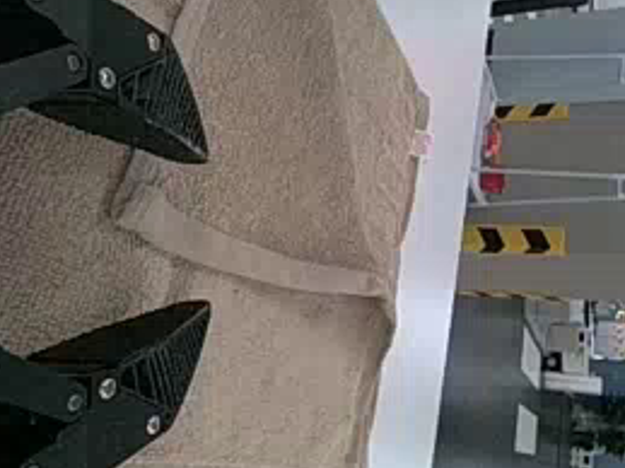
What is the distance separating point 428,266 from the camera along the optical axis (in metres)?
0.506

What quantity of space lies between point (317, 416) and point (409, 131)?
24.7 cm

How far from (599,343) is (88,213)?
49.609 feet

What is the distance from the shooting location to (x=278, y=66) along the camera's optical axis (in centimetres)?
27.0

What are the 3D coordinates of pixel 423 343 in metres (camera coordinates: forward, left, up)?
(0.495, -0.107, -0.106)

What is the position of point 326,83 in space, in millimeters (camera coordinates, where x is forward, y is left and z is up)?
(294, -9, 84)

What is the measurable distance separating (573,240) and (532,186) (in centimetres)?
28.3

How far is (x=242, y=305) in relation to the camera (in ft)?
0.842

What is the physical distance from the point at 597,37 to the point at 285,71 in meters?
2.541

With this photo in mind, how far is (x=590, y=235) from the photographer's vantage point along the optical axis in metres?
1.947

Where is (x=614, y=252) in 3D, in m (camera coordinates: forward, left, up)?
(1.911, -1.187, -0.072)

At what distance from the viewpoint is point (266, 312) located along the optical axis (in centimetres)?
27.2

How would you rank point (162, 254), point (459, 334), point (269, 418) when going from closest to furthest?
point (162, 254) < point (269, 418) < point (459, 334)

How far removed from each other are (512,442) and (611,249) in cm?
460.6

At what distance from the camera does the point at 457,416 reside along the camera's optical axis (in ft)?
12.130

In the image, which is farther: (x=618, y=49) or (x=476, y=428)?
(x=476, y=428)

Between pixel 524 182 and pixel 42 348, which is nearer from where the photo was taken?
pixel 42 348

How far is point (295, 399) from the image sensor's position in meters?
0.295

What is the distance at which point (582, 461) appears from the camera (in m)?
12.575

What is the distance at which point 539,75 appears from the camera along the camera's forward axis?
224.9 centimetres

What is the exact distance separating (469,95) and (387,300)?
0.362m

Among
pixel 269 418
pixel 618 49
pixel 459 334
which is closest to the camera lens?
pixel 269 418
